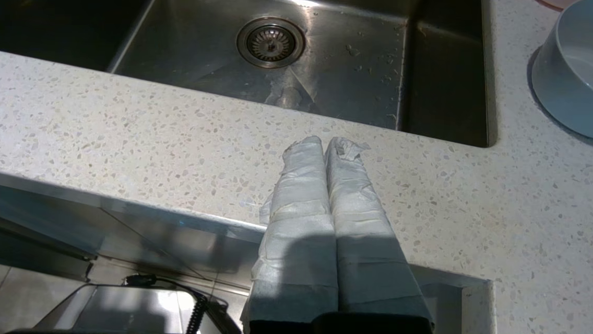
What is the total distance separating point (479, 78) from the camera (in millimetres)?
309

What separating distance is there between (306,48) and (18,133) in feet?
1.46

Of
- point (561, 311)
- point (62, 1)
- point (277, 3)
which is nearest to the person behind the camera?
point (561, 311)

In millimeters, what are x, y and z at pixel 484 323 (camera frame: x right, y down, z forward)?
(116, 97, 206)

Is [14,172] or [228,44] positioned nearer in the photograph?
[14,172]

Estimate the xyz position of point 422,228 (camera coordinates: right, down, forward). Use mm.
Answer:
(84, 41, 224)

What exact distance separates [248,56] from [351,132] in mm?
370

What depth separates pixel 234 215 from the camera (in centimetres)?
22.3

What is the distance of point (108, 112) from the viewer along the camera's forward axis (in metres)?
0.25

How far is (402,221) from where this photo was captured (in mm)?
226

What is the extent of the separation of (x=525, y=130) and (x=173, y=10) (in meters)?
0.59

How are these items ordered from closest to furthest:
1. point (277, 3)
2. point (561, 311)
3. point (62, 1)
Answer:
point (561, 311) < point (62, 1) < point (277, 3)

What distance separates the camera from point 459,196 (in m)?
0.23

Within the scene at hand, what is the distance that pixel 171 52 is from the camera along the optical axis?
56.8 cm

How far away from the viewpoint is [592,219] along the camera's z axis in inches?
9.12

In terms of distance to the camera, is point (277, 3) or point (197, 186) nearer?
point (197, 186)

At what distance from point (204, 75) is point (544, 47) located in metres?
0.45

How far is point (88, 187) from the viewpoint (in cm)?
22.7

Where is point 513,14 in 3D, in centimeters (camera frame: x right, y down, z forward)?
(20.7, -14.4, 32.1)

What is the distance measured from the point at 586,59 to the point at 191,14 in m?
0.57

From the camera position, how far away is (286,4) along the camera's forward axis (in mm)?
628

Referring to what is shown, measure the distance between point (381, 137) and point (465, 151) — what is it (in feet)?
0.21
